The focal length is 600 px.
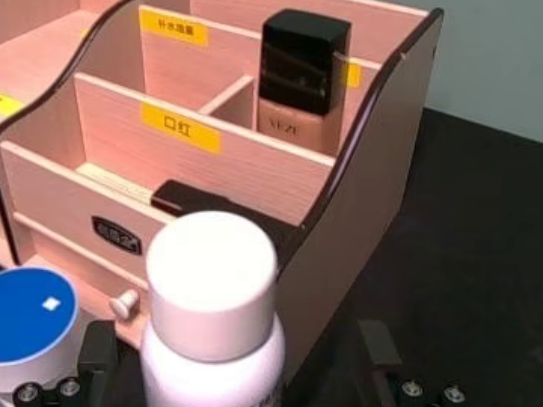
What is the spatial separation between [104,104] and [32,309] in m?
0.119

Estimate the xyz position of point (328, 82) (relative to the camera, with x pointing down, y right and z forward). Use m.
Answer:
(-0.057, 0.026, 0.280)

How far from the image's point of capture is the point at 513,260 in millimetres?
375

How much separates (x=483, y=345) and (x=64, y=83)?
262 mm

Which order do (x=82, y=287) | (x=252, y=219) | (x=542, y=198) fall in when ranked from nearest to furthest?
(x=252, y=219) < (x=82, y=287) < (x=542, y=198)

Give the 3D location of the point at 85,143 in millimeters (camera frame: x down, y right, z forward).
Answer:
(-35, -111, 344)

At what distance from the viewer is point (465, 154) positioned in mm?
458

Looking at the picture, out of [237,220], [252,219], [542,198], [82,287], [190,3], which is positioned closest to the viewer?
[237,220]

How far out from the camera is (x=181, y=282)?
0.510ft

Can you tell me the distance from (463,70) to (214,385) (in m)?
0.407

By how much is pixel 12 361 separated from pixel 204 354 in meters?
0.114

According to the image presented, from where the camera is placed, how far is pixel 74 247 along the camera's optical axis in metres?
0.298

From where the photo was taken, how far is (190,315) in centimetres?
15.2

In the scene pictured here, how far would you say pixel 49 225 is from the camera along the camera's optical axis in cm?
30.4

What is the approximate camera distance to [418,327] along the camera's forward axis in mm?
332

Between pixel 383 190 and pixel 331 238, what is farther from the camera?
pixel 383 190

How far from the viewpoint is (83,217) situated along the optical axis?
0.281 metres

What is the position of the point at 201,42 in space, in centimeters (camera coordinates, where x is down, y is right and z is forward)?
(-9.3, -4.1, 33.6)

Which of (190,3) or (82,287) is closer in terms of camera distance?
(82,287)

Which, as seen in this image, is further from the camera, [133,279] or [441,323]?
[441,323]

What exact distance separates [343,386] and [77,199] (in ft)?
0.516

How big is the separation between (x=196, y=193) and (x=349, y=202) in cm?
7.8

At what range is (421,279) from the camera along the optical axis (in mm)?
358
